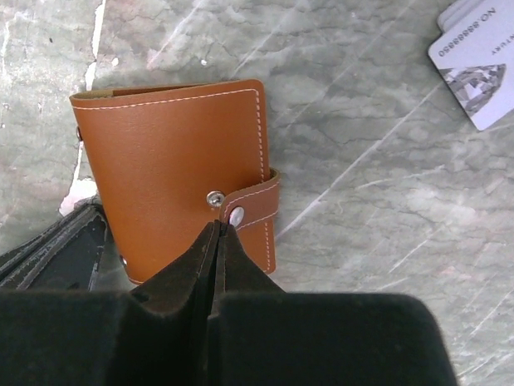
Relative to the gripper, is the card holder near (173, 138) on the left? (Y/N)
Y
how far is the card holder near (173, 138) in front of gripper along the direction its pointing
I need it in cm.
2.7 centimeters
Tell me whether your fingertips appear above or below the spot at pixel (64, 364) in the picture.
above
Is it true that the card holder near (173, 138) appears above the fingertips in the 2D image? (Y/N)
Y
